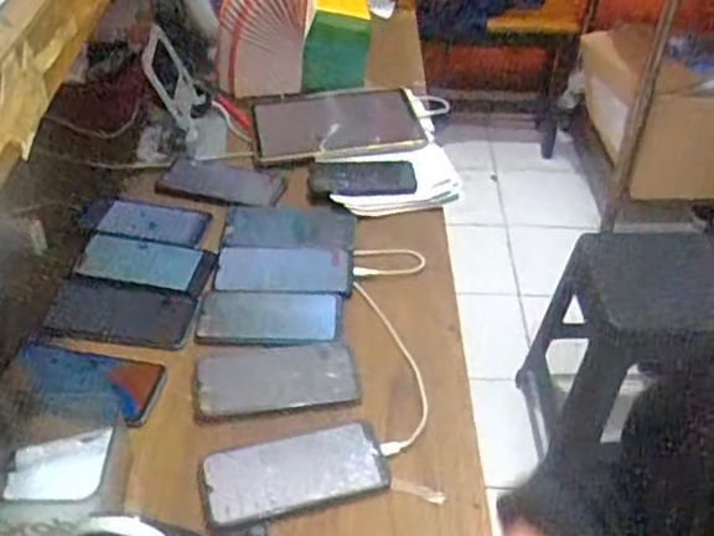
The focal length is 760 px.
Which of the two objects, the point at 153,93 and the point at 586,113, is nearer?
the point at 153,93

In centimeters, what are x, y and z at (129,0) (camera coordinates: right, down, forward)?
(-35.7, -41.9, 119.7)

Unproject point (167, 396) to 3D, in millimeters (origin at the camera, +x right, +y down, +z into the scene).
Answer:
(-191, 130, 770)

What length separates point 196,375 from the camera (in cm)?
78.5

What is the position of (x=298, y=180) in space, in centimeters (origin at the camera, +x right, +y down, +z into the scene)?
(-8.0, -11.9, 103.7)

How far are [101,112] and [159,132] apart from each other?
0.291ft

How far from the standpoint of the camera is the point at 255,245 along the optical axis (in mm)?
946

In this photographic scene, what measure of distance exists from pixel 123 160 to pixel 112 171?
0.034 meters

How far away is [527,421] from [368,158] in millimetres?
957

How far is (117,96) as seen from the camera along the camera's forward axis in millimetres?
1157

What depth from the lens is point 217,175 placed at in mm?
1084

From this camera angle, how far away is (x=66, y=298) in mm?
890

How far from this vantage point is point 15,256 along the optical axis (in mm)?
902

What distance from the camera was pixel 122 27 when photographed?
1.192m

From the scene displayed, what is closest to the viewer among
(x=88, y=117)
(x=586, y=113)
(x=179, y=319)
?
(x=179, y=319)

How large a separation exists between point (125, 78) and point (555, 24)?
1.412 meters

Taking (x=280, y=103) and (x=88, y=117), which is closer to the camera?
(x=88, y=117)

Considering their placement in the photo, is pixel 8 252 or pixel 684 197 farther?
pixel 684 197

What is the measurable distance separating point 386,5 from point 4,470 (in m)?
1.135

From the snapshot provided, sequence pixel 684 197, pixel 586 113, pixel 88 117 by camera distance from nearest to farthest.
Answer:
pixel 88 117
pixel 684 197
pixel 586 113

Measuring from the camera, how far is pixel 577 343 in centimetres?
170.5

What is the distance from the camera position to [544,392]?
1771 millimetres

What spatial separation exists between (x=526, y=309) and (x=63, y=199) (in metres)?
1.315
